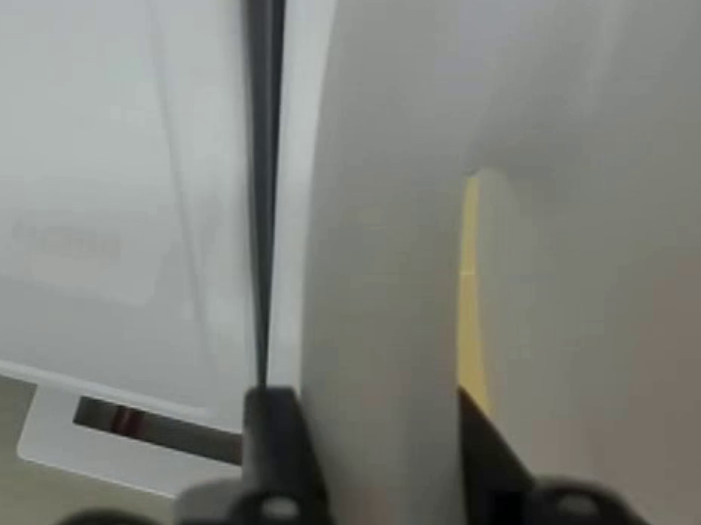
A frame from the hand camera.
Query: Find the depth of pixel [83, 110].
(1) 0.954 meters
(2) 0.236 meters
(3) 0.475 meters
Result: 3
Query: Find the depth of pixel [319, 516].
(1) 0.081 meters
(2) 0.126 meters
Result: 2
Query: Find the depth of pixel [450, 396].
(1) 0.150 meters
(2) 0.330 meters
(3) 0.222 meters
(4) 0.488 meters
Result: 1
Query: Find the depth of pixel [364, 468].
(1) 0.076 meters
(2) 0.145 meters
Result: 2
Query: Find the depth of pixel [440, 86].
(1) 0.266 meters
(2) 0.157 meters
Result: 2
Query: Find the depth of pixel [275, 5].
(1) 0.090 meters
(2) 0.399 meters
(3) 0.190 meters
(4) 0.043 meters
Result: 2
